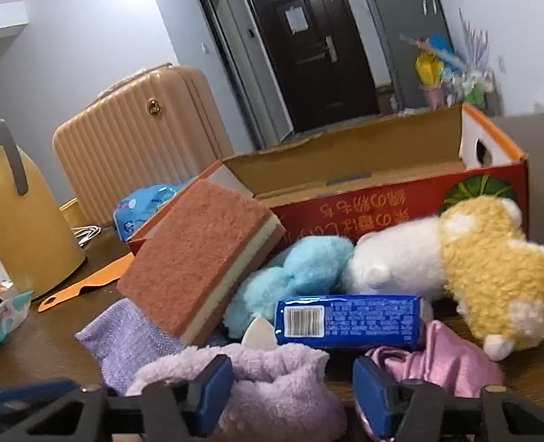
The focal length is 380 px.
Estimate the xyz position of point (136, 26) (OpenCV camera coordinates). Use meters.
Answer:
(-1.066, -1.554, 2.589)

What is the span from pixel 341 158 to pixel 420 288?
29.3 cm

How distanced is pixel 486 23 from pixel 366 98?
303.4 cm

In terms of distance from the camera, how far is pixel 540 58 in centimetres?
104.1

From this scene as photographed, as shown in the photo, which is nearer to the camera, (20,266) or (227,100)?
(20,266)

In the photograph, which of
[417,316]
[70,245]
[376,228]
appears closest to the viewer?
[417,316]

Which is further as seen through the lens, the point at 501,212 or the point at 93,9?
the point at 93,9

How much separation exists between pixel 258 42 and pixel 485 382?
4.93 metres

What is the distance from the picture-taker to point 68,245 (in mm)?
565

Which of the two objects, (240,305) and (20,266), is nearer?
(240,305)

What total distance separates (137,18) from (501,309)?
10.309 feet

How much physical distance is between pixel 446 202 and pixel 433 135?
0.737ft

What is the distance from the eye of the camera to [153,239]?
247 mm

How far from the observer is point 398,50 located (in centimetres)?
265.8

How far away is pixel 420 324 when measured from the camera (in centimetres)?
15.8

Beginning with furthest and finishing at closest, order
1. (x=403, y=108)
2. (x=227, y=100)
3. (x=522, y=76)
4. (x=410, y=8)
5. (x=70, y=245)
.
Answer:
(x=227, y=100) → (x=403, y=108) → (x=410, y=8) → (x=522, y=76) → (x=70, y=245)

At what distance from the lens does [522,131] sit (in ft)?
1.51

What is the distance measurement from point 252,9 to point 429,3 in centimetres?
261.9

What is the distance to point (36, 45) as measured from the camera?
2.81m

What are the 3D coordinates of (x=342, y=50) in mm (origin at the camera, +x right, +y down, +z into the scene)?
(833, -2131, 4340)

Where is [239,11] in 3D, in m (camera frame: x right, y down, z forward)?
(-0.418, -2.573, 4.143)

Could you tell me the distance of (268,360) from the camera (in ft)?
0.50

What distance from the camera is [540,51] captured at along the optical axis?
1.02m
